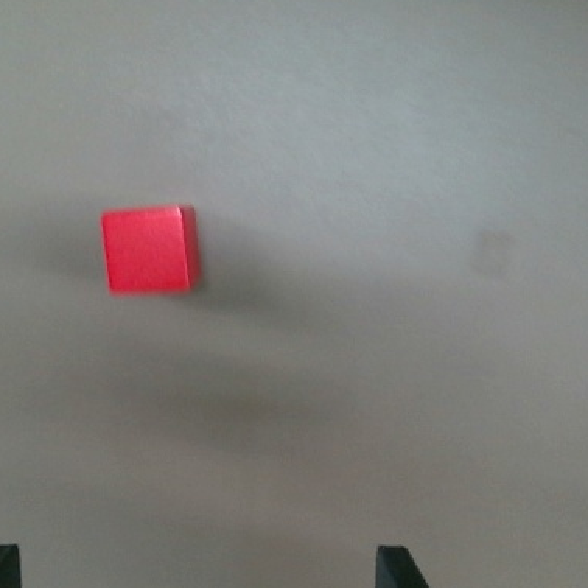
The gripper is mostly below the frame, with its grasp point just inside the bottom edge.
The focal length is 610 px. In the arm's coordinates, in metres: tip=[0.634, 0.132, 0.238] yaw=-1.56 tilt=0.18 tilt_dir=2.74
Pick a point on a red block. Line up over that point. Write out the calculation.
Red block: pixel (151, 246)
Spot straight below the gripper: (248, 332)
Error right in the picture ≈ -0.053 m
Error up in the picture ≈ 0.064 m
Picture right, in the arm's axes = (cos(yaw), sin(yaw)) = (cos(-1.56), sin(-1.56)) = (0.011, -1.000)
Picture up, in the arm's axes = (-sin(yaw), cos(yaw)) = (1.000, 0.011)
Move = error right × picture right + error up × picture up = -0.053 × (0.011, -1.000) + 0.064 × (1.000, 0.011) = (0.063, 0.054) m
Target = tip + move = (0.634, 0.132) + (0.063, 0.054) = (0.697, 0.186) m
Length of the move = √(0.063² + 0.054²) = 0.083 m
Lined up before moving (within 0.02 m)? 0.083 ≥ 0.02, so no
